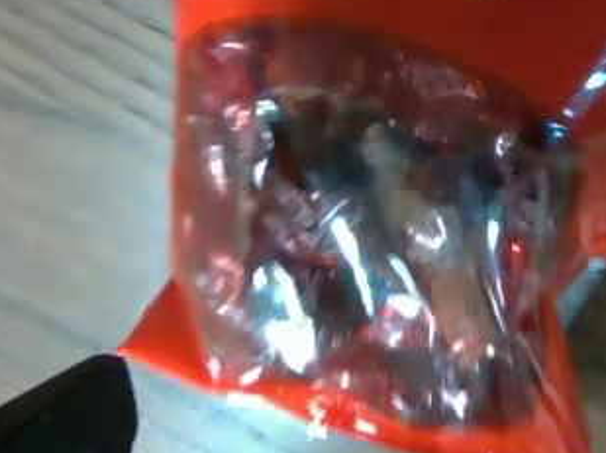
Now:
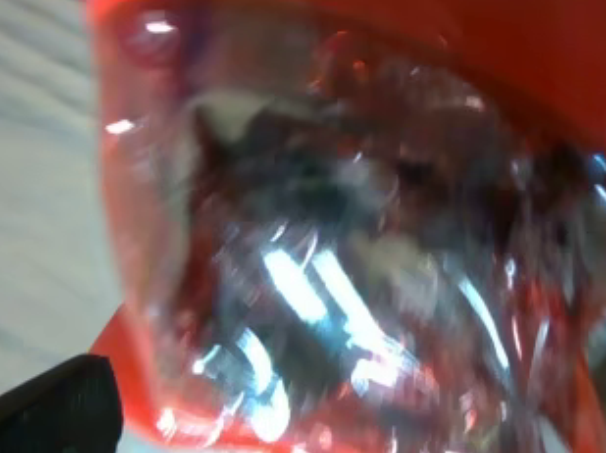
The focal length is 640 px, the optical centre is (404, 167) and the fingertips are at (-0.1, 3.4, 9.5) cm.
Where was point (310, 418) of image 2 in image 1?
[335, 359]
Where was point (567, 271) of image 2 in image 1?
[539, 224]
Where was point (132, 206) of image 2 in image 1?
[200, 183]
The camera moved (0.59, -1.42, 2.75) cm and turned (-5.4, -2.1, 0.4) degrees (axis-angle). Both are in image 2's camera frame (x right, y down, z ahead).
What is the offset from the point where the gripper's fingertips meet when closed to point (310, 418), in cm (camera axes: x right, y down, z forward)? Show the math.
Same point in image 1: (335, 359)
Lens distortion: small
Without the rotation = (335, 359) rotated by (5.4, 2.1, -0.4) degrees = (361, 295)
Parallax in y = 295 - 418 = -123 px
Pixels from centre = 295 - 167 = 128 px
Depth = (focal length * move down - pixels from centre * move ahead) / parallax = (640 * (-1.42) - 128 * 2.75) / (-123) = (-908.8 - 352) / (-123) = -1260.8 / (-123) = 10.3 cm
Right of the camera = (x - centre x) * depth / focal length = (310 - 404) * 10.3 / 640 = -1.5 cm
Down from the camera = (y - centre y) * depth / focal length = (418 - 167) * 10.3 / 640 = 4.0 cm
From the fingertips = (right, down, depth) - fingertips = (-1.5, 4.0, 10.3) - (-0.1, 3.4, 9.5) = (-1.4, 0.6, 0.8) cm
Between the fingers? yes
